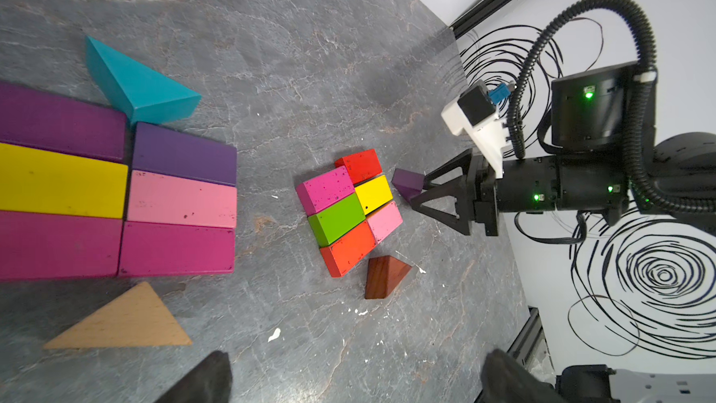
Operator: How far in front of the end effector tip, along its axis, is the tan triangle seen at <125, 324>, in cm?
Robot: 3.0
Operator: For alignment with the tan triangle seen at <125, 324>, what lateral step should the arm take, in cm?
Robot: left: 11.0
